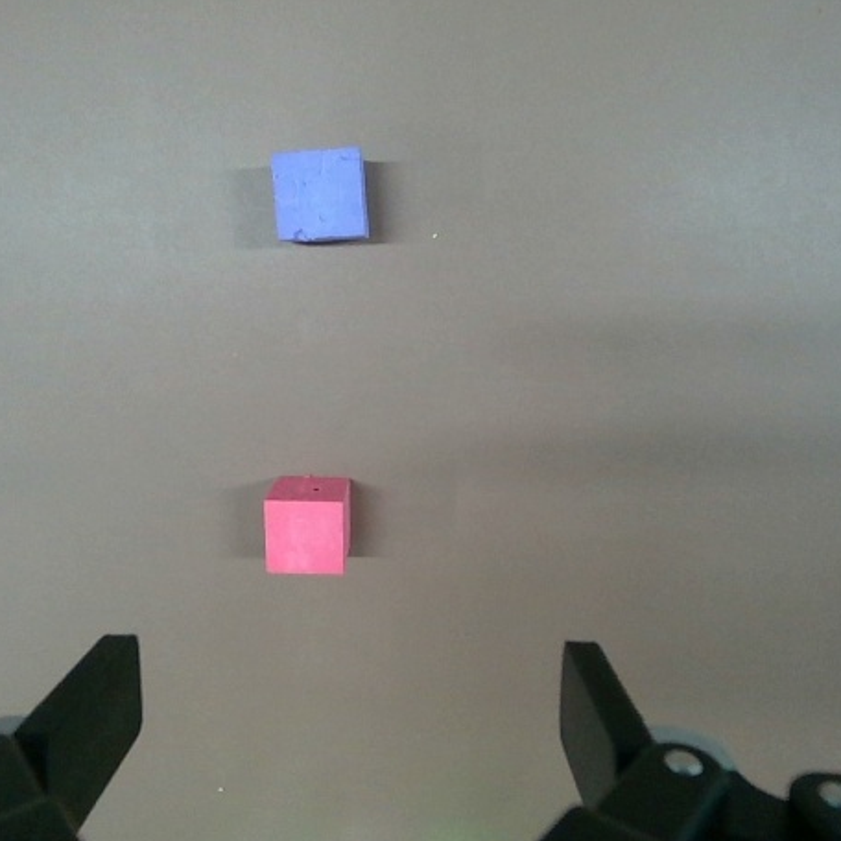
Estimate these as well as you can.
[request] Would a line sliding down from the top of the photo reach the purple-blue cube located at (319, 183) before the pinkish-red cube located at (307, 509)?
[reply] yes
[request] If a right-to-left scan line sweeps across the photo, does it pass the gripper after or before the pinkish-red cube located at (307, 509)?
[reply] before
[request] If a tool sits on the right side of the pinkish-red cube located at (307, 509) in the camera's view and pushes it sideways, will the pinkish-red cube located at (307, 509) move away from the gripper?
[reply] yes
